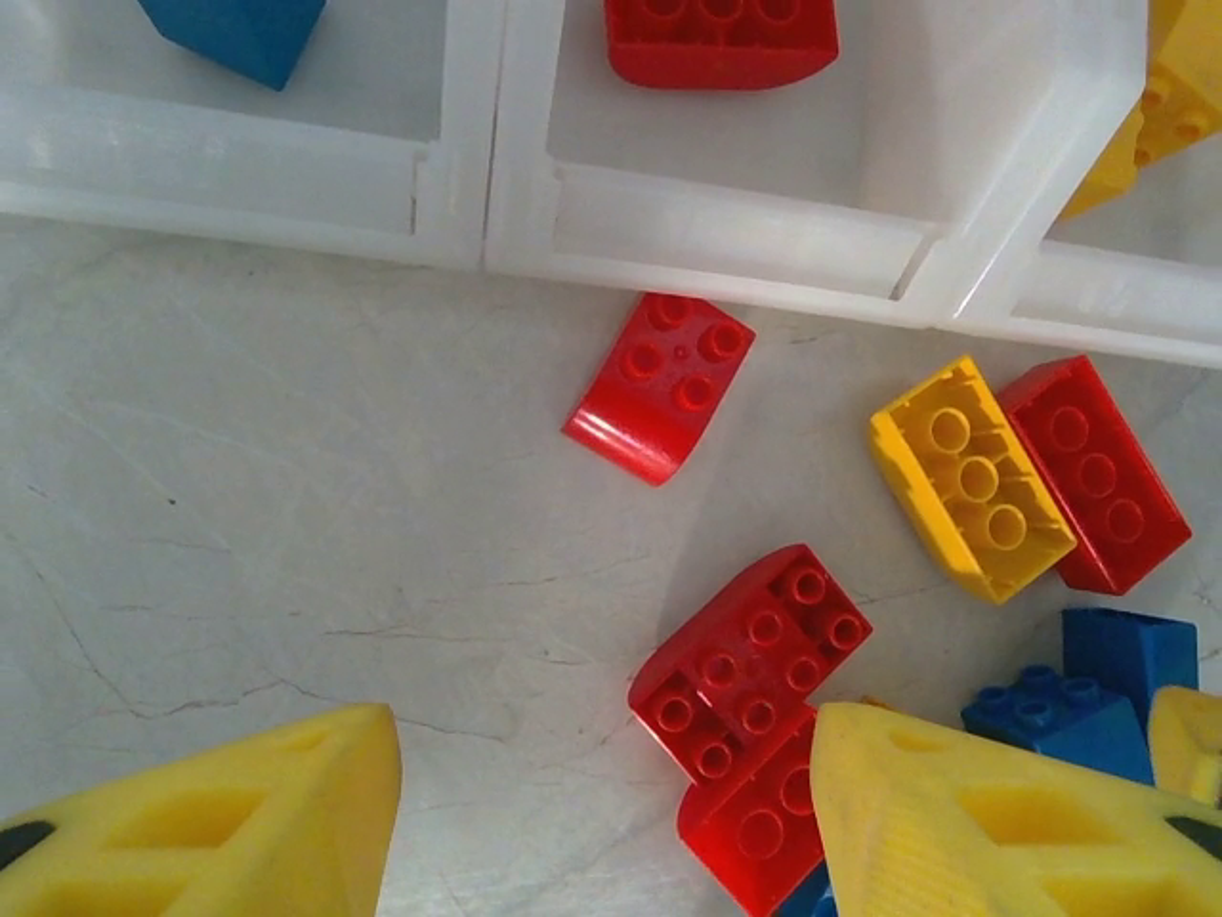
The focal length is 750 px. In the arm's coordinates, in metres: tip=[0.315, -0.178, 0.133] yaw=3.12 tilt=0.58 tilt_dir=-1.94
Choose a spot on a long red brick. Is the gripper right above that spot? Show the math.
Long red brick: at (1095, 472)
Spot straight below the gripper: (511, 627)
Error right in the picture ≈ 0.166 m
Error up in the picture ≈ 0.042 m
Picture right, in the arm's axes = (cos(yaw), sin(yaw)) = (cos(3.12), sin(3.12)) = (-1.000, 0.022)
Picture up, in the arm's axes = (-sin(yaw), cos(yaw)) = (-0.022, -1.000)
Move = error right × picture right + error up × picture up = 0.166 × (-1.000, 0.022) + 0.042 × (-0.022, -1.000) = (-0.167, -0.038) m
Goal = tip + move = (0.315, -0.178) + (-0.167, -0.038) = (0.148, -0.216) m
Length of the move = √((-0.167)² + (-0.038)²) = 0.171 m
Lined up (within 0.02 m)? 0.171 ≥ 0.02, so no
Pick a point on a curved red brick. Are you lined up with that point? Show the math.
Curved red brick: at (661, 386)
Spot straight below the gripper: (511, 627)
Error right in the picture ≈ 0.036 m
Error up in the picture ≈ 0.063 m
Picture right, in the arm's axes = (cos(yaw), sin(yaw)) = (cos(3.12), sin(3.12)) = (-1.000, 0.022)
Picture up, in the arm's axes = (-sin(yaw), cos(yaw)) = (-0.022, -1.000)
Move = error right × picture right + error up × picture up = 0.036 × (-1.000, 0.022) + 0.063 × (-0.022, -1.000) = (-0.037, -0.062) m
Goal = tip + move = (0.315, -0.178) + (-0.037, -0.062) = (0.278, -0.240) m
Length of the move = √((-0.037)² + (-0.062)²) = 0.072 m
Lined up (within 0.02 m)? 0.072 ≥ 0.02, so no
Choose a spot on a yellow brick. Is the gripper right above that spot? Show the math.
Yellow brick: at (970, 478)
Spot straight below the gripper: (511, 627)
Error right in the picture ≈ 0.128 m
Error up in the picture ≈ 0.040 m
Picture right, in the arm's axes = (cos(yaw), sin(yaw)) = (cos(3.12), sin(3.12)) = (-1.000, 0.022)
Picture up, in the arm's axes = (-sin(yaw), cos(yaw)) = (-0.022, -1.000)
Move = error right × picture right + error up × picture up = 0.128 × (-1.000, 0.022) + 0.040 × (-0.022, -1.000) = (-0.129, -0.037) m
Goal = tip + move = (0.315, -0.178) + (-0.129, -0.037) = (0.186, -0.215) m
Length of the move = √((-0.129)² + (-0.037)²) = 0.134 m
Lined up (within 0.02 m)? 0.134 ≥ 0.02, so no
